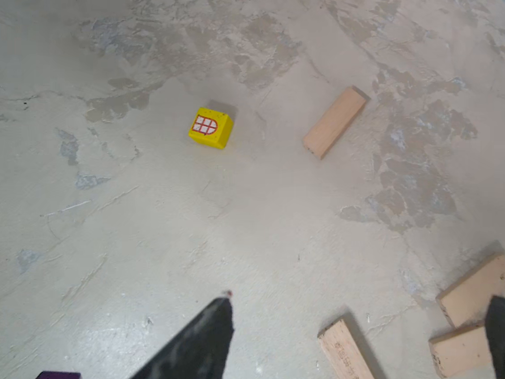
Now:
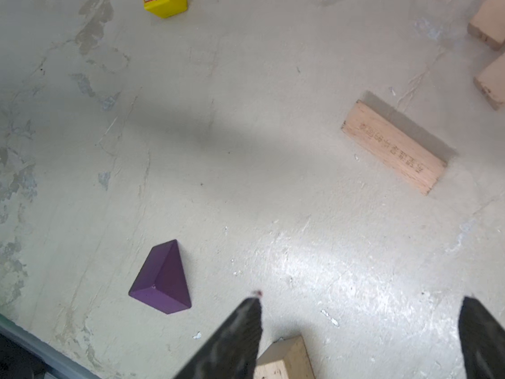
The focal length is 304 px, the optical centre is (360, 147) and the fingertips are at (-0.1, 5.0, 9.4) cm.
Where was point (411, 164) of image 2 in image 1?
out of view
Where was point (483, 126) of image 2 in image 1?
out of view
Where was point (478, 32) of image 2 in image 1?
[443, 308]
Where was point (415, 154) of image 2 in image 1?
out of view
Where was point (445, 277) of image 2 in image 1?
out of view
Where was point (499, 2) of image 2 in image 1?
[462, 296]
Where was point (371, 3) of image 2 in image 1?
[376, 237]
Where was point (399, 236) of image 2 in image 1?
out of view
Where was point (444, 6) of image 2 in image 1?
[425, 270]
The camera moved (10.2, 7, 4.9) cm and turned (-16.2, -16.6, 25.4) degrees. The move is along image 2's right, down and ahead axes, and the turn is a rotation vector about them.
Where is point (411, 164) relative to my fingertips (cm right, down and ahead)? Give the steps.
In image 1: out of view, so can't triangulate
Estimated depth: about 20.4 cm
Right of the camera = (x - centre x) * depth / focal length = (411 - 360) * 20.4 / 304 = 3.4 cm
Down from the camera = (y - centre y) * depth / focal length = (164 - 147) * 20.4 / 304 = 1.1 cm
Offset = (right, down, depth) - fingertips = (3.4, 1.1, 20.4) - (-0.1, 5.0, 9.4) = (3.5, -3.9, 11.0) cm
If I closed now, would that point be between the fingertips? no
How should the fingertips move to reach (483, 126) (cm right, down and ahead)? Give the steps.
In image 1: out of view, so can't triangulate
Estimated depth: about 20.6 cm
Right of the camera = (x - centre x) * depth / focal length = (483 - 360) * 20.6 / 304 = 8.3 cm
Down from the camera = (y - centre y) * depth / focal length = (126 - 147) * 20.6 / 304 = -1.4 cm
Offset = (right, down, depth) - fingertips = (8.3, -1.4, 20.6) - (-0.1, 5.0, 9.4) = (8.4, -6.4, 11.2) cm
If I closed now, would that point be between the fingertips? no
